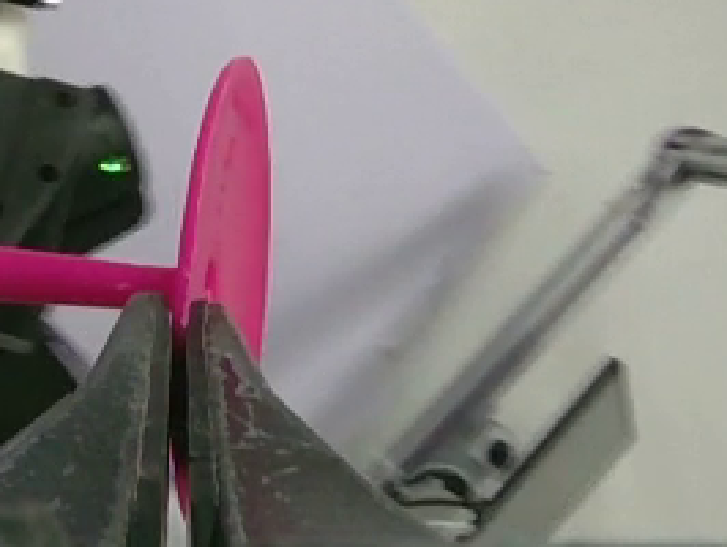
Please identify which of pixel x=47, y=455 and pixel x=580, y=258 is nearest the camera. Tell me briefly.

Looks like pixel x=47, y=455.

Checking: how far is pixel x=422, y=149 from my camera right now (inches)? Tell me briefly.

Pixel x=422, y=149 sits about 38 inches away.

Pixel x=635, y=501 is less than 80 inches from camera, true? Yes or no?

Yes.

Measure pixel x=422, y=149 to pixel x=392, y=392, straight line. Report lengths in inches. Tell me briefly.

It comes to 9 inches.

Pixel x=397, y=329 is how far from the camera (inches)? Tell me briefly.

Roughly 39 inches from the viewpoint.

